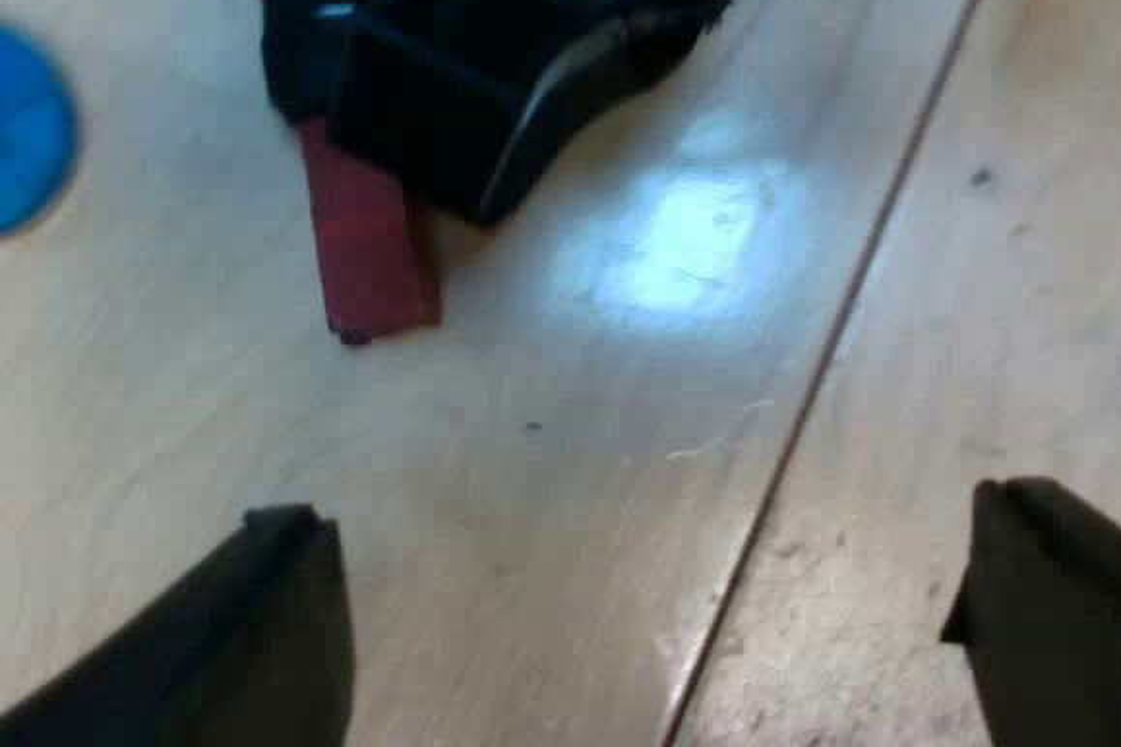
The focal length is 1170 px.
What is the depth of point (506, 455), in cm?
26.2
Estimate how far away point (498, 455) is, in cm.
26.2
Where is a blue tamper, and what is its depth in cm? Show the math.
Position in the image: (30, 128)
Edges: (39, 43), (39, 213)
Apparent span = 213 - 43 = 170 px
True span ≈ 3.6 cm
Distance from the camera = focal length * true span / apparent span = 1170 * 3.6 / 170 = 24.8 cm
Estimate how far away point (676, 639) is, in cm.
26.3
